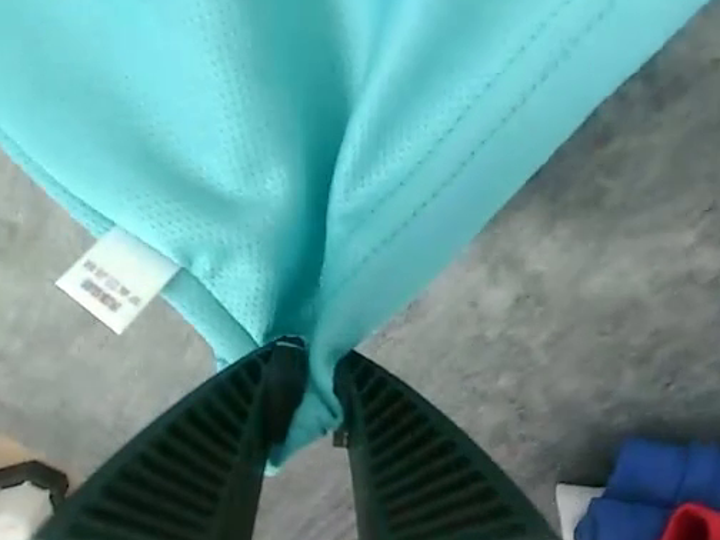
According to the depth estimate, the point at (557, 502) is 8.3 in from the camera.
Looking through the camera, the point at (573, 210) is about 6.1 in away.
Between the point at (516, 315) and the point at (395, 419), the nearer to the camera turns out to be the point at (395, 419).
